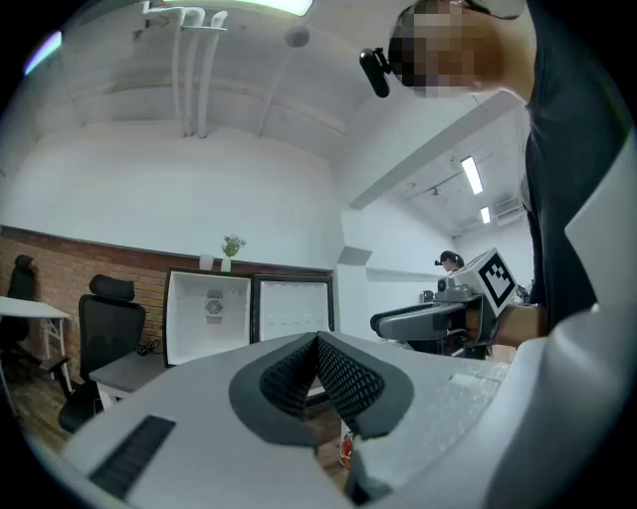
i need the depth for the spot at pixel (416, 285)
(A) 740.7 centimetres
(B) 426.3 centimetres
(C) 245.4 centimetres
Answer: C
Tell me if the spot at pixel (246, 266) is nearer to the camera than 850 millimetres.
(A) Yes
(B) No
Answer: B
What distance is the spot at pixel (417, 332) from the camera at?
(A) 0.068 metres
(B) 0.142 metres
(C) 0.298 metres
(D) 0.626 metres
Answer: B
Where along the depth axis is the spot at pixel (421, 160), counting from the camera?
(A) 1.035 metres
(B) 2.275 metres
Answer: A
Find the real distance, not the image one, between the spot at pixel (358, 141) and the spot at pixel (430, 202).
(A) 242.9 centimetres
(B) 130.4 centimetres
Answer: A
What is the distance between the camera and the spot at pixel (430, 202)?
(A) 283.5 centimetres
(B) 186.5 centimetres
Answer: A
